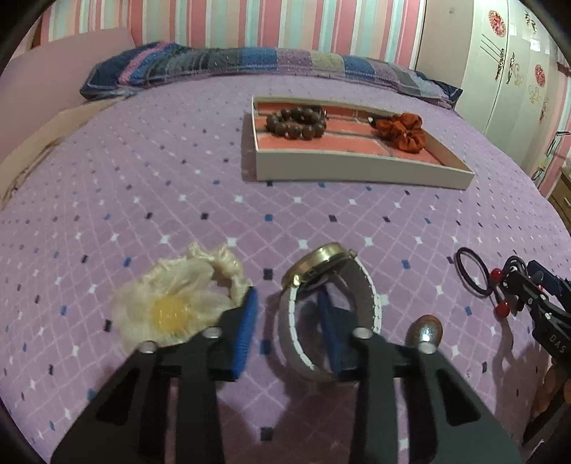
From the camera's viewpoint, is the white tray @ (x=357, y=168) closer in than the cream flower scrunchie @ (x=178, y=296)?
(a) Yes
(b) No
-> b
If I'm looking through this camera, how far away is the rust scrunchie @ (x=403, y=132)?
(a) 82cm
(b) 29cm
(c) 49cm
(d) 136cm
-> b
Would you say pixel (x=140, y=160) is behind the gold-faced watch @ (x=321, y=271), depth-wise, from the camera's view?
(a) No
(b) Yes
-> b
What's the depth to pixel (x=236, y=90)?
(a) 37cm
(b) 53cm
-> b
